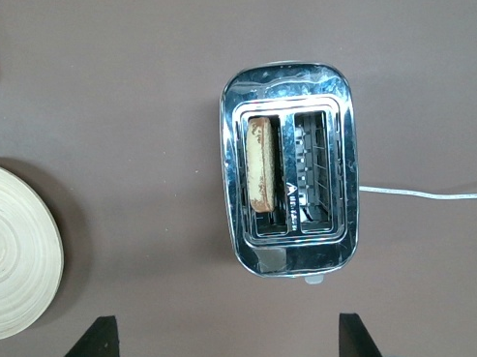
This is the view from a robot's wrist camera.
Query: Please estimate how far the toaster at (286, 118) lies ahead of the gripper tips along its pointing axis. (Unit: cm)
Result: Approx. 26.8 centimeters
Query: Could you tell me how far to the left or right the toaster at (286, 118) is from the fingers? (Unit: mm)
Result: Right 50 millimeters
